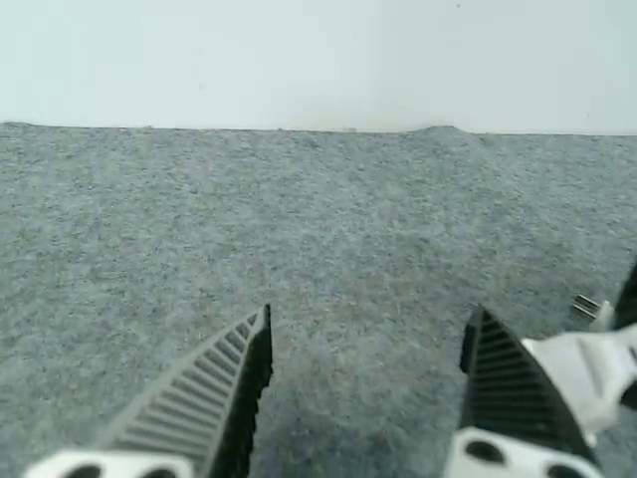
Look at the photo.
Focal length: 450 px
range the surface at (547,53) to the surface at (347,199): 9 inches
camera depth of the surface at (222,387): 4 inches
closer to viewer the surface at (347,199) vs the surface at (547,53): The surface at (347,199)
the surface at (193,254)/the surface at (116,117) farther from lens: The surface at (116,117)
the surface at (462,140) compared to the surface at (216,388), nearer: The surface at (216,388)
